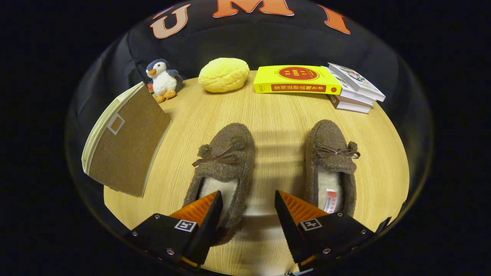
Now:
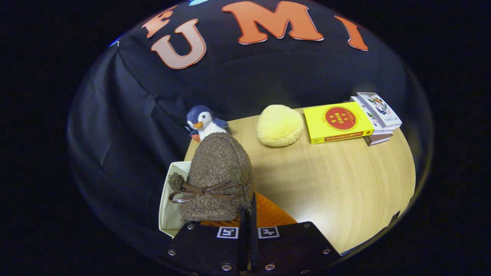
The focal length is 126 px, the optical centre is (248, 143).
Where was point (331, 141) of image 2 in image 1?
[282, 92]
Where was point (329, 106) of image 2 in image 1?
[288, 66]
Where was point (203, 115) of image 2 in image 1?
[158, 64]
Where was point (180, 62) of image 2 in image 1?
[165, 33]
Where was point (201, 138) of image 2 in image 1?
[154, 88]
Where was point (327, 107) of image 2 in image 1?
[286, 66]
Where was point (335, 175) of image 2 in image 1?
[277, 124]
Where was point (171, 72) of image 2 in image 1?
[157, 41]
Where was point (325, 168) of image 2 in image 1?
[265, 115]
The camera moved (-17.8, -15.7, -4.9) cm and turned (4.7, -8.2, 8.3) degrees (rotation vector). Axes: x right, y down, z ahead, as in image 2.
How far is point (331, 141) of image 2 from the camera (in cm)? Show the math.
Same point in image 1: (282, 92)
Lens distortion: too large to triangulate
Estimated depth ≈ 38.8 cm
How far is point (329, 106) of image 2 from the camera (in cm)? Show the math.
Same point in image 1: (288, 66)
Lens distortion: too large to triangulate
Estimated depth ≈ 43.7 cm
